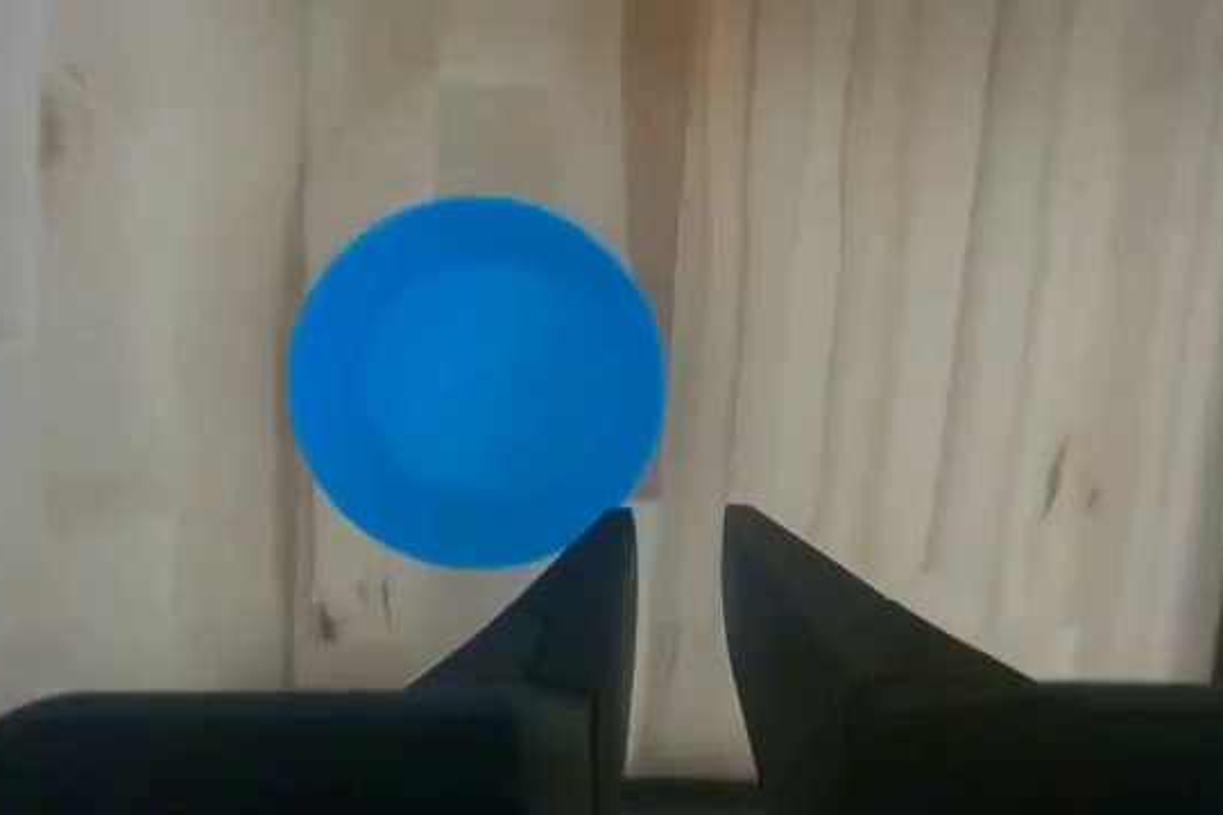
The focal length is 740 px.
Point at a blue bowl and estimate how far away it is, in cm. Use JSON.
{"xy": [476, 370], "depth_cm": 27.8}
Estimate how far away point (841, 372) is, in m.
0.288
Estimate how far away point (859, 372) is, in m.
0.288
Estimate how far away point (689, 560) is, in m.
0.292
